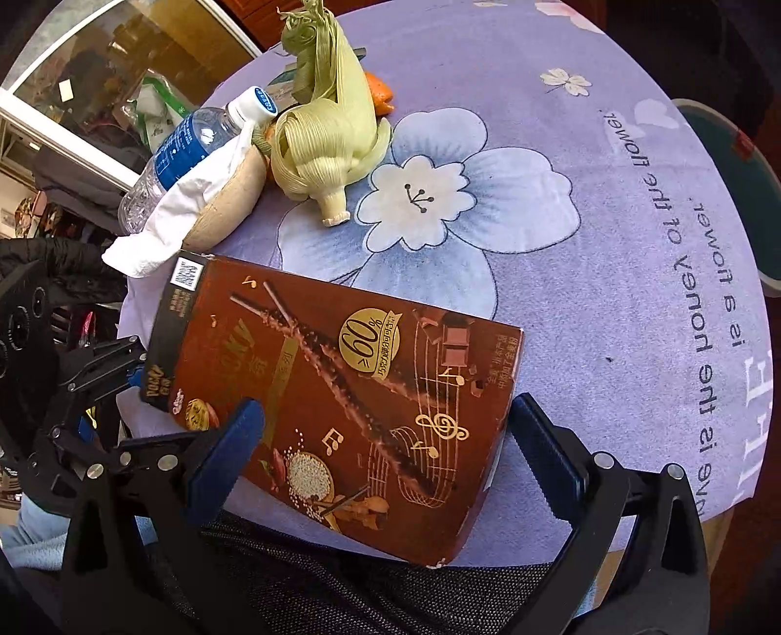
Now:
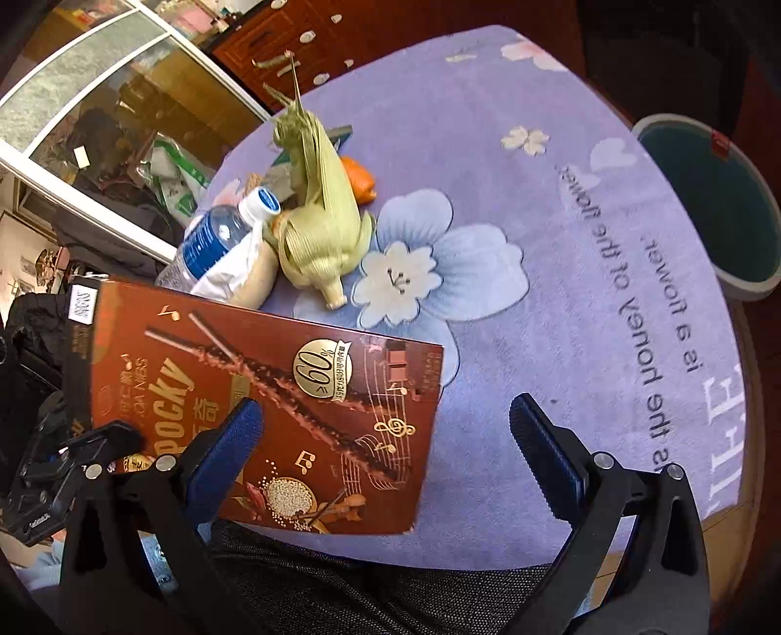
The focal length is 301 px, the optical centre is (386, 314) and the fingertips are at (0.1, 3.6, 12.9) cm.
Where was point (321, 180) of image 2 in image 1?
[335, 75]
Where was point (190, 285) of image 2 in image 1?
[158, 198]
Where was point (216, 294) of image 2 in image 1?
[187, 207]
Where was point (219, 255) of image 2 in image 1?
[197, 159]
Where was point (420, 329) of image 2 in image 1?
[447, 256]
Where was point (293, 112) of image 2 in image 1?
[310, 8]
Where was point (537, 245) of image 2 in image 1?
[585, 181]
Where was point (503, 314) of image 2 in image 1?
[552, 249]
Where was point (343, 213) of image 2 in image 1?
[359, 111]
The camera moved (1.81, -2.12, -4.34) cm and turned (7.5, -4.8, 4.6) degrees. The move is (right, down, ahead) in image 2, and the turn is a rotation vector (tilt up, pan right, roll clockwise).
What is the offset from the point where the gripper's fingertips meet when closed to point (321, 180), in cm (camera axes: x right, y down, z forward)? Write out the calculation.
In image 1: (335, 75)
Lens distortion: too large to triangulate
Depth by eye ≈ 19.3 cm
Right of the camera ≈ -4.6 cm
Down from the camera ≈ -9.4 cm
Offset = (right, down, depth) - fingertips = (-4.6, -9.4, 19.3) - (0.1, 3.6, 12.9) = (-4.7, -13.0, 6.4) cm
Between the fingers? no
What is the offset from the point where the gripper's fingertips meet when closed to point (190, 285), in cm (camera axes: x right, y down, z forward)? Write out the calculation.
In image 1: (158, 198)
Lens distortion: too large to triangulate
Depth by eye ≈ 22.2 cm
Right of the camera ≈ -17.2 cm
Down from the camera ≈ -2.6 cm
Offset = (right, down, depth) - fingertips = (-17.2, -2.6, 22.2) - (0.1, 3.6, 12.9) = (-17.3, -6.2, 9.3) cm
Between the fingers? no
